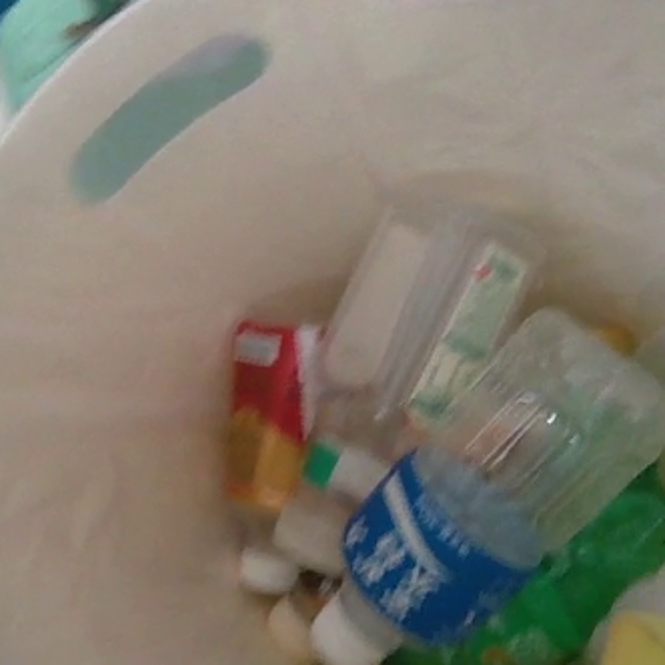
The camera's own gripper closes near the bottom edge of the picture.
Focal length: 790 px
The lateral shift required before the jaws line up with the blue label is 5.7 cm to the right.
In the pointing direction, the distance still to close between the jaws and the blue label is 15.1 cm.
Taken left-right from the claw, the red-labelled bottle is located 0.4 cm to the right.
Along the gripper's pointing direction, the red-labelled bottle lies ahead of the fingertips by 25.0 cm.
